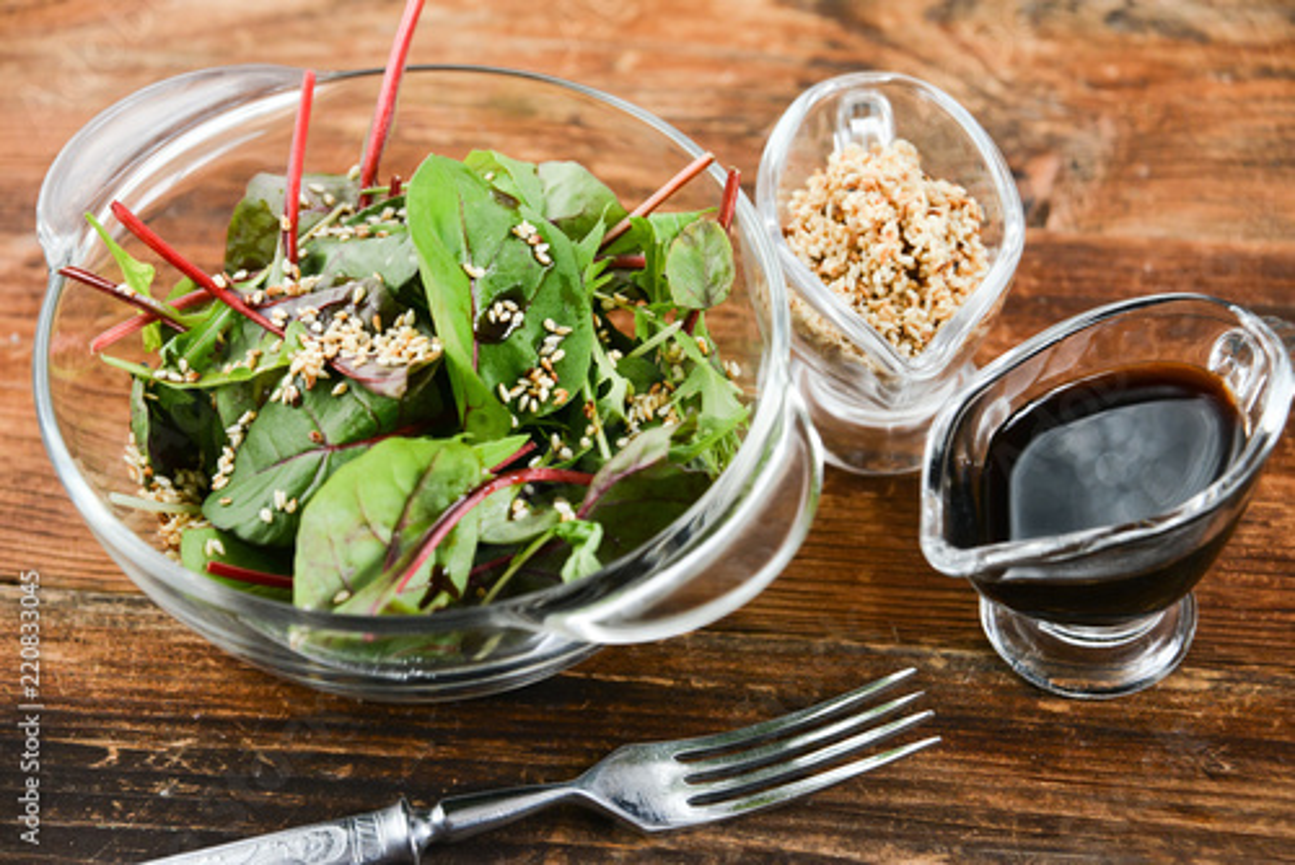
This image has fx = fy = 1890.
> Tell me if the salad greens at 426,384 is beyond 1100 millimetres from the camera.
No
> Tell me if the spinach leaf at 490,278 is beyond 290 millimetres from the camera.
Yes
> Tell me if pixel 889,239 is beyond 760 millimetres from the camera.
No
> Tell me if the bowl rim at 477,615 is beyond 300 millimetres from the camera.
Yes
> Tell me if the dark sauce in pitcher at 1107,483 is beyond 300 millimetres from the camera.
Yes
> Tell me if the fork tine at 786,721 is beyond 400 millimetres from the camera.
Yes
